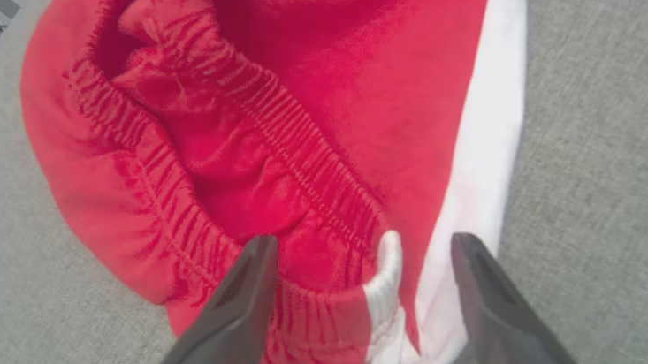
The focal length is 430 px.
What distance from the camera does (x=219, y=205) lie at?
0.450 feet

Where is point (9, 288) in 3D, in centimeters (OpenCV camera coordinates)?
(-11.4, 3.9, 16.4)

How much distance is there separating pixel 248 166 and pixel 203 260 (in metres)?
0.032

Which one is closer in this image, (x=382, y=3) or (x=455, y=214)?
(x=455, y=214)

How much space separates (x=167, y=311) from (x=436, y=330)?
80mm

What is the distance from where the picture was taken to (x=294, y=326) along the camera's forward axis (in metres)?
0.111

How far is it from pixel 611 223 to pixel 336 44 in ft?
0.335

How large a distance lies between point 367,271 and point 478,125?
2.11 inches

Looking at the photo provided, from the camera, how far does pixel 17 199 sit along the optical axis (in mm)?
186

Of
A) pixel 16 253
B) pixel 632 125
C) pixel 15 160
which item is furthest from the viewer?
pixel 15 160

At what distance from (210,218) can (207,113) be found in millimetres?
33

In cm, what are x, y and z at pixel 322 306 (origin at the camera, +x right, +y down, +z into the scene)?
(0.0, 3.2, 10.8)

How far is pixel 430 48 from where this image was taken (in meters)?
0.140

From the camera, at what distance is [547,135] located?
0.395 ft

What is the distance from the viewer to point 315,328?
110 mm

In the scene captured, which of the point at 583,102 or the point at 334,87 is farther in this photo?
the point at 334,87

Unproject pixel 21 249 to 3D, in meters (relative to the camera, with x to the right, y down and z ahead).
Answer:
(-0.113, 0.026, 0.171)

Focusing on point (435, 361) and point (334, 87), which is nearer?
point (435, 361)

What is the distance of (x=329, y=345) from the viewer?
10.9 centimetres

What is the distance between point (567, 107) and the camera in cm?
12.2

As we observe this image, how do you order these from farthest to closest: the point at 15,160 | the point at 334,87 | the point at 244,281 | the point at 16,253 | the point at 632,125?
1. the point at 15,160
2. the point at 16,253
3. the point at 334,87
4. the point at 632,125
5. the point at 244,281

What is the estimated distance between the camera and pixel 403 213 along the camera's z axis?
12.3 centimetres
